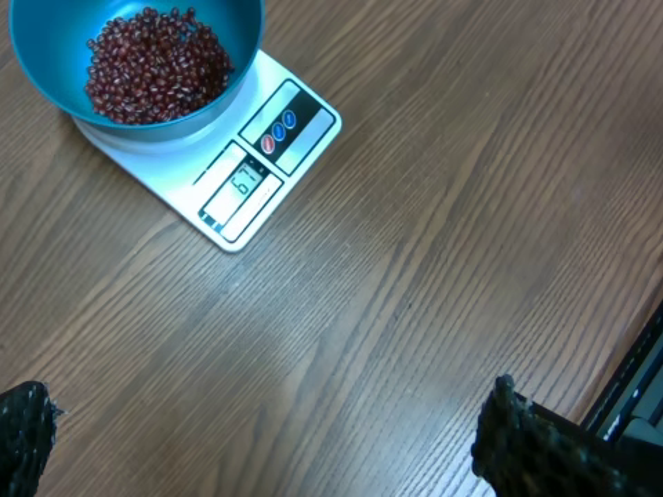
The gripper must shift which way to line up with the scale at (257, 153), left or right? left
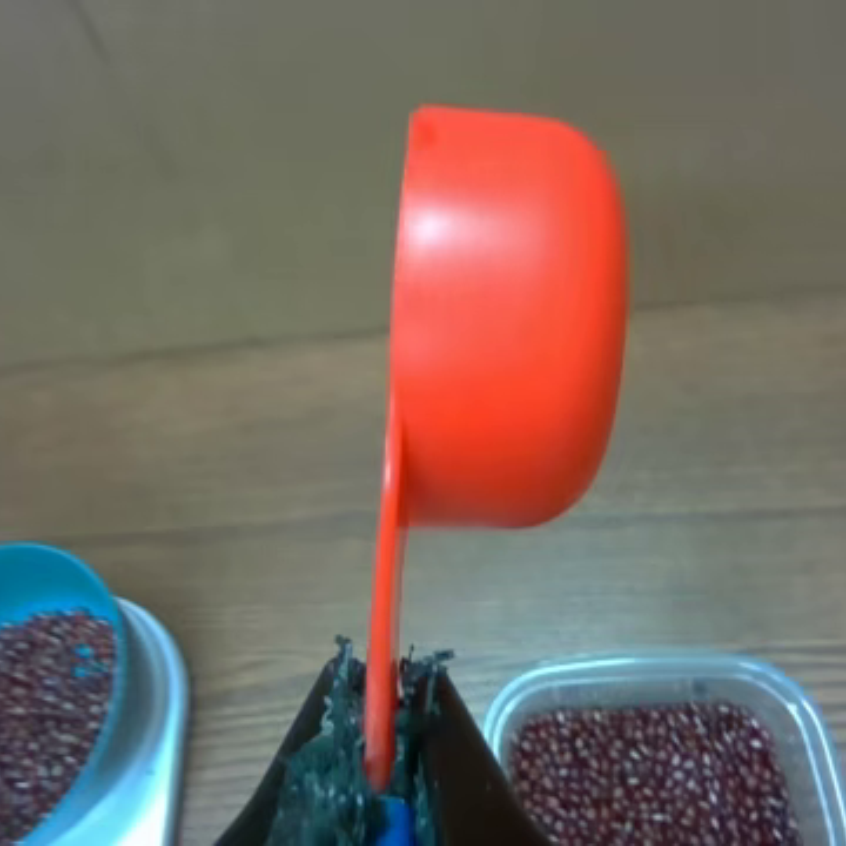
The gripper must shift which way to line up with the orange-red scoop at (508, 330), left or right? right
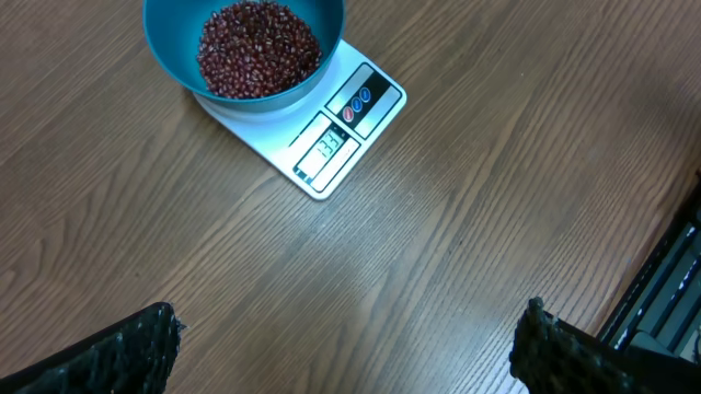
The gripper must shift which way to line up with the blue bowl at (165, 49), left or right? left
